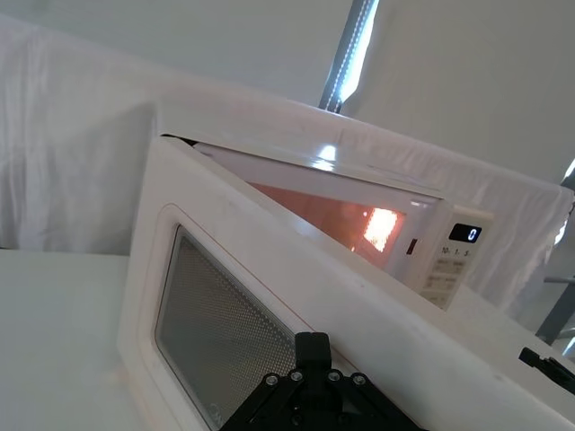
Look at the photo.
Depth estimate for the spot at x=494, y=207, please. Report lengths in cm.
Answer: 104.5 cm
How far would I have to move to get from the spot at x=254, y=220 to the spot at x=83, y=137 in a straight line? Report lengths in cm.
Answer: 45.6 cm
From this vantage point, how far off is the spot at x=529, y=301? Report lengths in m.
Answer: 1.392 m
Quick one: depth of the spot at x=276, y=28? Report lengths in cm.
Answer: 81.4 cm
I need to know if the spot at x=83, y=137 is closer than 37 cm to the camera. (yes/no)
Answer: No
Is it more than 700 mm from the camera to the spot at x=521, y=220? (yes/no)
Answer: Yes
